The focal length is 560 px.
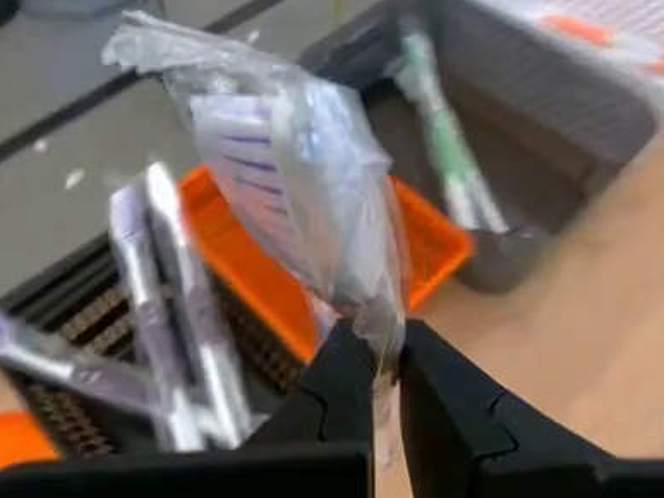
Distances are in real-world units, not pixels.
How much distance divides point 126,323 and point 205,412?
92 millimetres

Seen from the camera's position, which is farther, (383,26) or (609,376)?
(383,26)

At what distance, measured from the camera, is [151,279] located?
0.976 feet

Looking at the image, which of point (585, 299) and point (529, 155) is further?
point (529, 155)

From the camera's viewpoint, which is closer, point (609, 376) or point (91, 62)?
point (609, 376)

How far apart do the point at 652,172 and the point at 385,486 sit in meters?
0.294

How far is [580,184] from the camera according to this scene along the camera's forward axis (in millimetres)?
395

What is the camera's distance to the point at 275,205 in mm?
99

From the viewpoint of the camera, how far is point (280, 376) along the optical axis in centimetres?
30.5

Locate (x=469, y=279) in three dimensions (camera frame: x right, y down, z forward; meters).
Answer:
(0.086, 0.019, 0.350)

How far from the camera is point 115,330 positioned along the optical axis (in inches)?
13.07

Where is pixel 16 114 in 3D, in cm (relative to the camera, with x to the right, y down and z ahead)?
(-94.0, -40.1, 163.8)

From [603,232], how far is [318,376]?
0.351 metres

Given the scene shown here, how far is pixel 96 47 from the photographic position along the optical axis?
179.0cm

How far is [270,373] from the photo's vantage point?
1.027ft

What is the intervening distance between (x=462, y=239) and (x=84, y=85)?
169.8cm

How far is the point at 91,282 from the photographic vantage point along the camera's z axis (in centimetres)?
33.3
